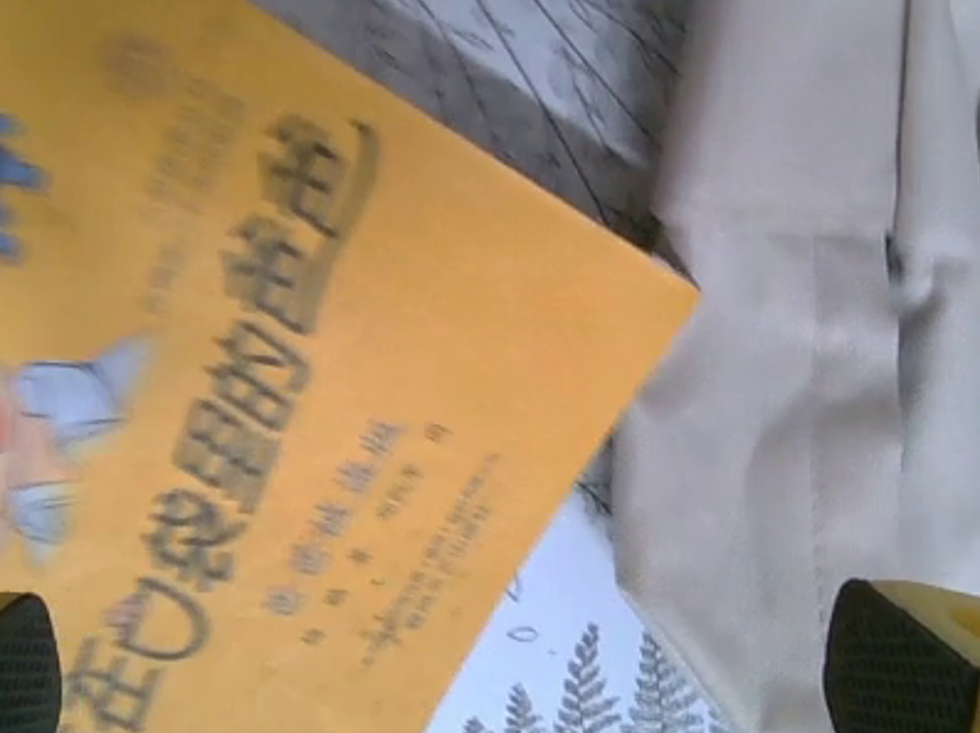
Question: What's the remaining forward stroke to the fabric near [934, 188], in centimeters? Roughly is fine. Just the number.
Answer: 11

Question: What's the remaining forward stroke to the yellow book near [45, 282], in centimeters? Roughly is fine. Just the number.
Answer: 6

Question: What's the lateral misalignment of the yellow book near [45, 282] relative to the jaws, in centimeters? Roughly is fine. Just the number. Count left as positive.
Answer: 6

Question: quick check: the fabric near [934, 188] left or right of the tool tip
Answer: right

